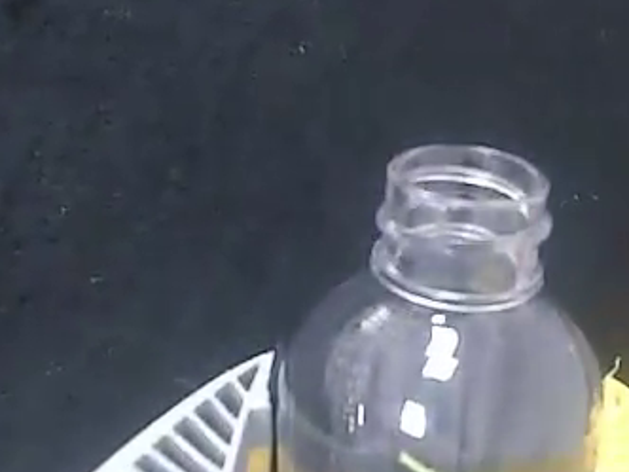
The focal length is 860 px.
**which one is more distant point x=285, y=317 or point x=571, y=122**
Point x=571, y=122.

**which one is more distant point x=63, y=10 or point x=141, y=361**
Point x=63, y=10.

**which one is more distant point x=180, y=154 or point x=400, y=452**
Point x=180, y=154.

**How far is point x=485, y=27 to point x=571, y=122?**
About 3.8 cm.

